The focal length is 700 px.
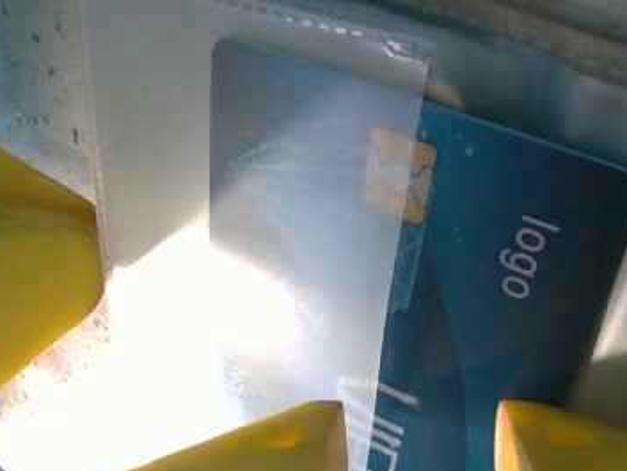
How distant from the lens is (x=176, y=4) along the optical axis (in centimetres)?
9.6

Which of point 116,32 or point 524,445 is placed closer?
point 524,445

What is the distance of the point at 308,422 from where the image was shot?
0.09m

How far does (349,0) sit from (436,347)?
0.152 ft

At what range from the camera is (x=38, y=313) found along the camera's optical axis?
11.3 centimetres

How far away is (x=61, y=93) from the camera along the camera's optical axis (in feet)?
0.51

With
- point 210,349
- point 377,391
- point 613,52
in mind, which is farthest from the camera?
point 210,349

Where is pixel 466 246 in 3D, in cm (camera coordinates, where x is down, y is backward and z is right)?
(0.1, -8.3, 1.8)

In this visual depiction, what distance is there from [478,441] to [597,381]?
0.073 ft

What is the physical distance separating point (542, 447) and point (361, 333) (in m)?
0.03

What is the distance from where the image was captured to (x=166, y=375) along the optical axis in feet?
0.46

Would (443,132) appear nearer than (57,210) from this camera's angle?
Yes

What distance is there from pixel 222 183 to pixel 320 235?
0.02 m

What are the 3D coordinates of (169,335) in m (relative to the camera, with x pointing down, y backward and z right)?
(0.018, -0.133, -0.026)

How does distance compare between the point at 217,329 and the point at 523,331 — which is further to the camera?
the point at 217,329

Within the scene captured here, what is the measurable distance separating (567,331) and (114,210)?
0.261ft

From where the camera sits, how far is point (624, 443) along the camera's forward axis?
73mm

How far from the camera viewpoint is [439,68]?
0.08 meters

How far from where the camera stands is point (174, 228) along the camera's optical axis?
0.12 m

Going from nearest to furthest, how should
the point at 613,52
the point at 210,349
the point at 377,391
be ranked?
the point at 613,52, the point at 377,391, the point at 210,349

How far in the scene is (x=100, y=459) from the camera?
9.10 inches

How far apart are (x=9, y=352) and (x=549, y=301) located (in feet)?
0.26

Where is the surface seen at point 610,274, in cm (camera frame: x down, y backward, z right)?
(0.4, -7.3, 3.2)
